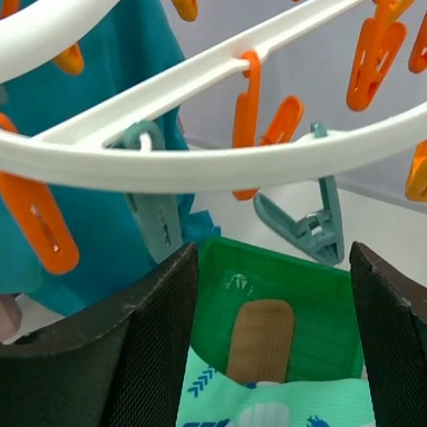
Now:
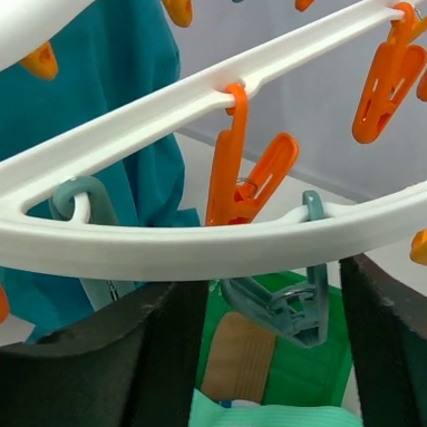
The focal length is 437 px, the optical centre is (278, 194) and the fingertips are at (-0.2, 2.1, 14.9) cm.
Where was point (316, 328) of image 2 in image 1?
[334, 244]
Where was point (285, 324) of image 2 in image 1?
[309, 242]
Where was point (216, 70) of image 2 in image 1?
[233, 42]
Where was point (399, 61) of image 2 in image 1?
[382, 35]
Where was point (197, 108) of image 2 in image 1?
[221, 71]
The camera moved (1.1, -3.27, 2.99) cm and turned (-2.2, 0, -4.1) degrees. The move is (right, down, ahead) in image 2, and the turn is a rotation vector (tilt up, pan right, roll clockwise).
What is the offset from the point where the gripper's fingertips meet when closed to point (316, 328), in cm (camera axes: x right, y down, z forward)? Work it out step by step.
Match in image 1: (334, 244)
Lens distortion: small
With the camera's turn undone = (334, 244) rotated by (2.2, 0, 4.1) degrees = (331, 231)
Disparity in y = 231 − 328 = -97 px
Pixels from centre = 231 − 194 = 37 px
Depth = (focal length × move down − pixels from centre × move ahead) / disparity = (437 × (-3.27) − 37 × 2.99) / (-97) = (-1428.99 − 110.63) / (-97) = -1539.62 / (-97) = 15.9 cm
Right of the camera = (x − centre x) × depth / focal length = (316 − 278) × 15.9 / 437 = 1.4 cm
Down from the camera = (y − centre y) × depth / focal length = (328 − 194) × 15.9 / 437 = 4.9 cm
Offset = (right, down, depth) − fingertips = (1.4, 4.9, 15.9) − (-0.2, 2.1, 14.9) = (1.6, 2.8, 1.0) cm
Would the fingertips close on that exact spot? no
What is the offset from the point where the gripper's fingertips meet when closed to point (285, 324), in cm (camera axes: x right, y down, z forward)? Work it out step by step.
Match in image 1: (309, 242)
Lens distortion: small
With the camera's turn undone = (309, 242) rotated by (2.2, 0, 4.1) degrees = (306, 227)
Disparity in y = 227 − 324 = -97 px
Pixels from centre = 227 − 194 = 33 px
Depth = (focal length × move down − pixels from centre × move ahead) / disparity = (437 × (-3.27) − 33 × 2.99) / (-97) = (-1428.99 − 98.67) / (-97) = -1527.66 / (-97) = 15.7 cm
Right of the camera = (x − centre x) × depth / focal length = (285 − 278) × 15.7 / 437 = 0.3 cm
Down from the camera = (y − centre y) × depth / focal length = (324 − 194) × 15.7 / 437 = 4.7 cm
Offset = (right, down, depth) − fingertips = (0.3, 4.7, 15.7) − (-0.2, 2.1, 14.9) = (0.5, 2.6, 0.8) cm
Would the fingertips close on that exact spot? no
